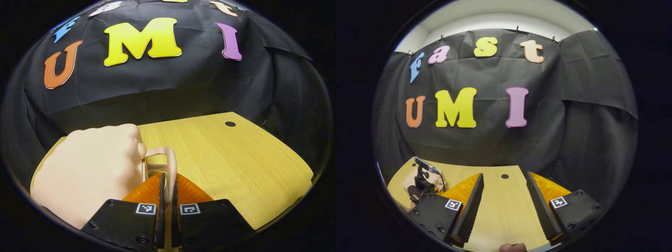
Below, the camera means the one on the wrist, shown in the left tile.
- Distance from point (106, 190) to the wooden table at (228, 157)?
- About 12.2in.
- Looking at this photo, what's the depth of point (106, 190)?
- About 3.3in.
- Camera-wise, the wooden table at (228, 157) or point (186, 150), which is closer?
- The wooden table at (228, 157).
